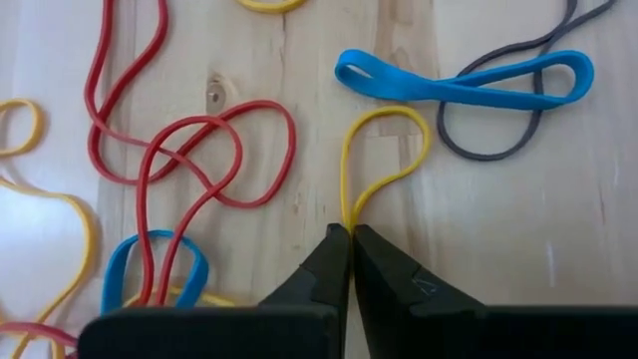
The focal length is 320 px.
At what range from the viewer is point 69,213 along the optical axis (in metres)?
0.125

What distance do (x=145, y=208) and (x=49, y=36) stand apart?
9.2 centimetres

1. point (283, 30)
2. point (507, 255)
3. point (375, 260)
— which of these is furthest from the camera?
point (283, 30)

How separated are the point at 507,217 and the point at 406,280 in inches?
2.27

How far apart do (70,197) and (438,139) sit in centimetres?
14.1

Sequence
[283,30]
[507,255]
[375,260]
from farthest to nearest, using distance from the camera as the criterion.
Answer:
1. [283,30]
2. [507,255]
3. [375,260]

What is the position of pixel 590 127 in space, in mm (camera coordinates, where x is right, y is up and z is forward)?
(89, 18, 105)

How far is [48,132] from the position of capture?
0.430 feet

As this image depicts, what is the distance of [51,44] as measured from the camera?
0.136m

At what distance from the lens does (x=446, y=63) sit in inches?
4.50

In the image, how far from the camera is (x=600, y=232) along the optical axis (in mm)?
101

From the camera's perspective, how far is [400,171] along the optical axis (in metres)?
0.111

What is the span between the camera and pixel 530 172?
0.106m

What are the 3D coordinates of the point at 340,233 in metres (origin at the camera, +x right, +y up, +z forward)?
(0.006, -0.015, 0.098)

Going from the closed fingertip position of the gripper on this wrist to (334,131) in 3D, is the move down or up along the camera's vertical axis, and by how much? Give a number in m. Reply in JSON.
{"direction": "up", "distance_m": 0.038}

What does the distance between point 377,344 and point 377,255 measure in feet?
0.068

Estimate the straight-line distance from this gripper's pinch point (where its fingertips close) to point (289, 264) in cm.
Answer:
2.3

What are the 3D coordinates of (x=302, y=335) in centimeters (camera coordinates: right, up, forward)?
(-0.2, -1.7, 3.6)

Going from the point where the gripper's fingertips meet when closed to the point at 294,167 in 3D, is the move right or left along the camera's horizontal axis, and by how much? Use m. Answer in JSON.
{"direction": "left", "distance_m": 0.020}

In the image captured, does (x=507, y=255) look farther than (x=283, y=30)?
No

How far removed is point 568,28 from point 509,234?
0.244ft

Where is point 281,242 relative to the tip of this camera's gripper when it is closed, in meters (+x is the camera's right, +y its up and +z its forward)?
(-0.024, -0.002, 0.004)

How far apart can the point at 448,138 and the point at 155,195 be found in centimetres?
10.8

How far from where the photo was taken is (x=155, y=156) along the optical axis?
12.3 cm

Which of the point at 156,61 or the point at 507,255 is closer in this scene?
the point at 507,255

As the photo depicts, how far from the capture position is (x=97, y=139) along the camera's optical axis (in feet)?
0.418
